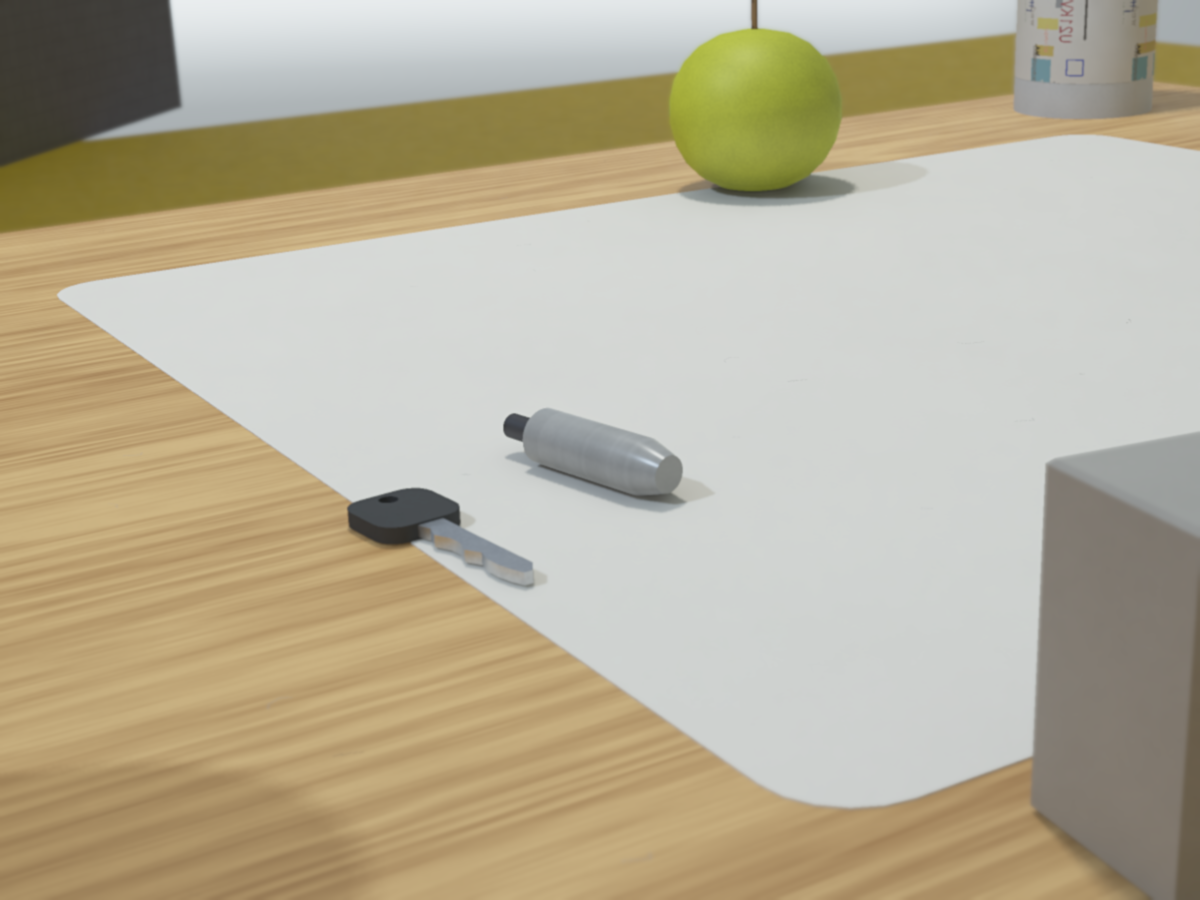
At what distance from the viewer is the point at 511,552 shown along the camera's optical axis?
1.108ft

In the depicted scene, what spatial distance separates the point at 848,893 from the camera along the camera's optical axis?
0.234 m

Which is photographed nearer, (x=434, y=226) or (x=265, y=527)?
(x=265, y=527)

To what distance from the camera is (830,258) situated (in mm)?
564

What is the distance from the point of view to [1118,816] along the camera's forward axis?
233 millimetres

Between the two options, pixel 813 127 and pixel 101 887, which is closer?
pixel 101 887

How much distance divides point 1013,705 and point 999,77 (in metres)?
5.344

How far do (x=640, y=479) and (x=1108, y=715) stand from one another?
0.147 metres

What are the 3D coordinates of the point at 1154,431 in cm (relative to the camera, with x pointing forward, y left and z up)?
(40.0, -11.8, 0.4)

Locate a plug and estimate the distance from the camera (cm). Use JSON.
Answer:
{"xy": [596, 451], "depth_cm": 37.2}

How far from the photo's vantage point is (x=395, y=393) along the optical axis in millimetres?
445

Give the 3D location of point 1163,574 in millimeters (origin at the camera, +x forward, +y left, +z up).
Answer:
(217, -65, -14)

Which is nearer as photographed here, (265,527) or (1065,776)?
(1065,776)

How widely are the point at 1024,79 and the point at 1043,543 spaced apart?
2.006ft

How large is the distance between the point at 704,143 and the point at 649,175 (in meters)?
0.064

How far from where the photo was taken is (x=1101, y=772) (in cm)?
23.5

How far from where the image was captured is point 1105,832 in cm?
23.6

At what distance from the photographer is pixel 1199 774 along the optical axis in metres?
0.220
